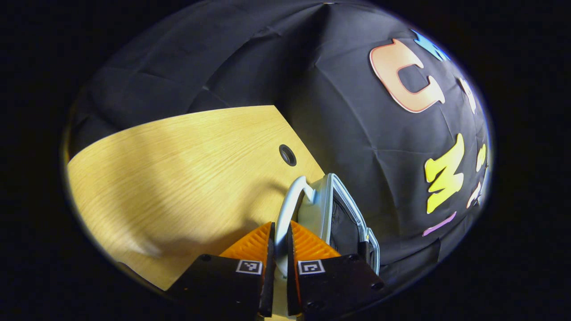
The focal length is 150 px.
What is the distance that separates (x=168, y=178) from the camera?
8.8 centimetres

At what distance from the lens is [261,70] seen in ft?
1.09

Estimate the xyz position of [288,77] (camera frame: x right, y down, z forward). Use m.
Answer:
(0.012, -0.272, 0.336)

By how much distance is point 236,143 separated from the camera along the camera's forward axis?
0.597 ft

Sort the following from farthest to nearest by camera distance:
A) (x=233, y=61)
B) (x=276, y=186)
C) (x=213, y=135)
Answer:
(x=233, y=61), (x=276, y=186), (x=213, y=135)

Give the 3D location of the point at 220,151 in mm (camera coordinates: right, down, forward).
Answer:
(-73, -15, 152)

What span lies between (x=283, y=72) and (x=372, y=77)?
0.832 ft

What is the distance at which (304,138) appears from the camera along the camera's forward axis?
0.41 meters

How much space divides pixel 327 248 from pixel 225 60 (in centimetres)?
47.5

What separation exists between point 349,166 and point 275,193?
0.30 meters

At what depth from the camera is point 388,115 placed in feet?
1.00

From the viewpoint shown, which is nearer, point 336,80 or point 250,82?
point 336,80

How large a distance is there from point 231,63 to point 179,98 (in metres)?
0.20

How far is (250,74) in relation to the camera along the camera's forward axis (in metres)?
0.34

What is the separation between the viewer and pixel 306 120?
1.249 feet

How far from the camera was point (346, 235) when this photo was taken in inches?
8.83

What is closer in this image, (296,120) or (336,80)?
(336,80)

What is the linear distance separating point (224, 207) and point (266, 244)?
0.06 meters

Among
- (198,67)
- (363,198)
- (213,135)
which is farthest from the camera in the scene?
(363,198)

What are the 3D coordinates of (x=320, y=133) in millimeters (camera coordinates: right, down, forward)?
(103, -96, 385)

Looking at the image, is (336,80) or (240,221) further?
(336,80)

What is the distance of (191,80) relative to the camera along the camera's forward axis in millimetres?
277

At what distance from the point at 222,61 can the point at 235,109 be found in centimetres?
23.6
